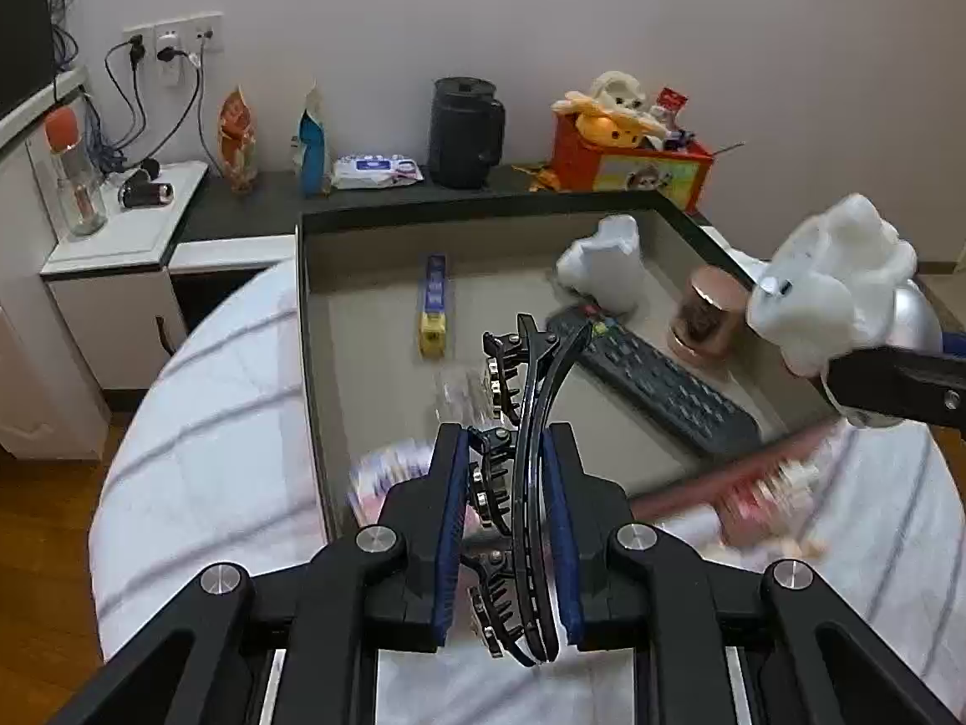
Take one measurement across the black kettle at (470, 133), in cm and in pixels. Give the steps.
Real size ≈ 15.4 cm
Edge pixels: (430, 130), (503, 136)
Apparent size = √((503 − 430)² + (136 − 130)²) = 73 px
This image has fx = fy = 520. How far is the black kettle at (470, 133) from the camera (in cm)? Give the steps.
Depth = focal length × real size ÷ apparent size = 520 × 15.4 ÷ 73 = 109.7 cm
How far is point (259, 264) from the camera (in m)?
0.846
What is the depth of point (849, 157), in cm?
145.7
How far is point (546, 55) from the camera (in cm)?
107.9
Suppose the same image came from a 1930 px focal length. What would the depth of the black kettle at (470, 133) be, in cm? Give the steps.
Depth = focal length × real size ÷ apparent size = 1930 × 15.4 ÷ 73 = 407.2 cm
